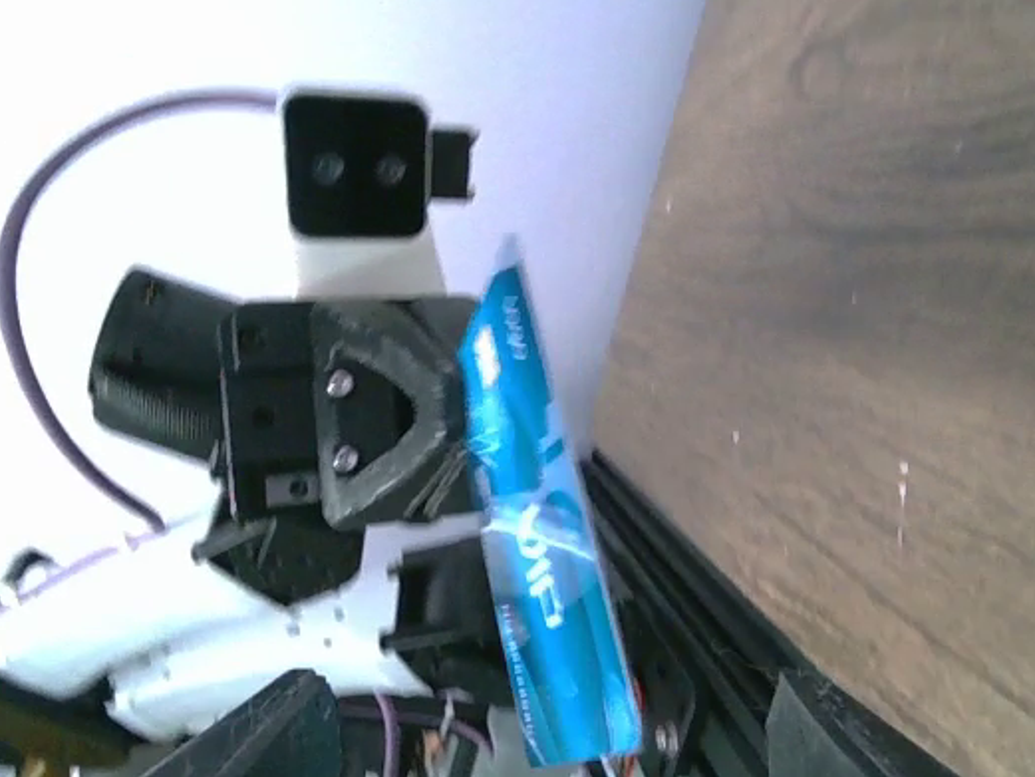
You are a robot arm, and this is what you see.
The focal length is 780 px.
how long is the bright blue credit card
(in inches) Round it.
3
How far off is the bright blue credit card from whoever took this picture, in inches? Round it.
5
